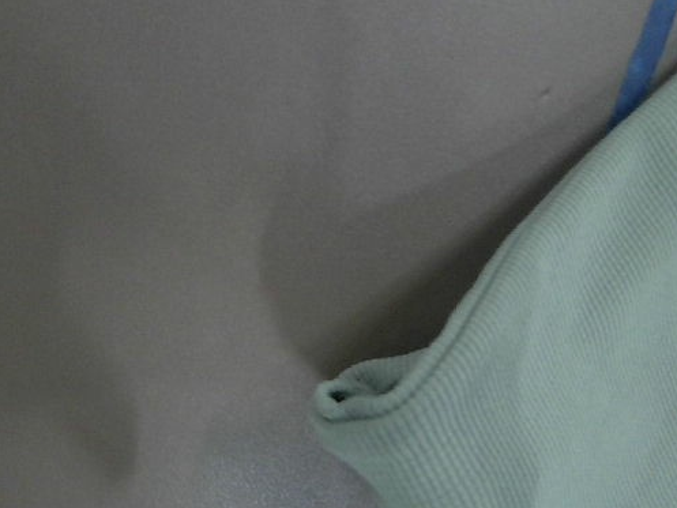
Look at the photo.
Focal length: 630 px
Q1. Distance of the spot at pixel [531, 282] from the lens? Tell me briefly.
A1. The spot at pixel [531, 282] sits 17.6 centimetres from the camera.

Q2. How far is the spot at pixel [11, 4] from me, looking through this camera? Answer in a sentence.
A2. The distance from the camera to the spot at pixel [11, 4] comes out to 13.9 centimetres.

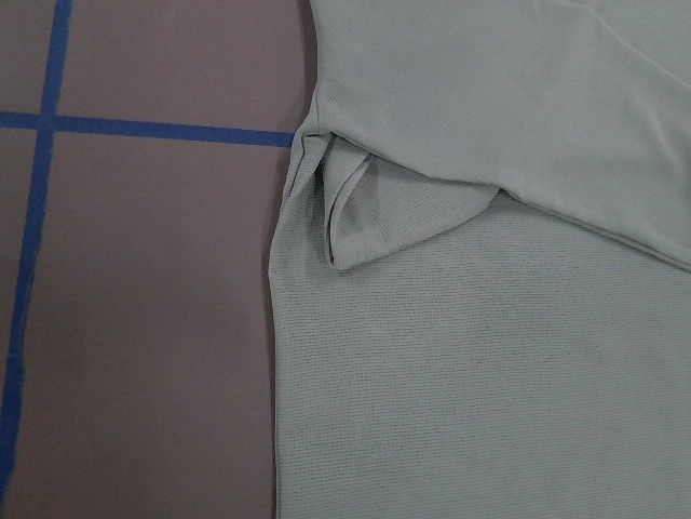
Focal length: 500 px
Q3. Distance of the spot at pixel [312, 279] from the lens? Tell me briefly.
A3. The spot at pixel [312, 279] sits 30.5 centimetres from the camera.

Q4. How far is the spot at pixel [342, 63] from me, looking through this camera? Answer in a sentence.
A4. The distance from the camera to the spot at pixel [342, 63] comes out to 33.6 centimetres.

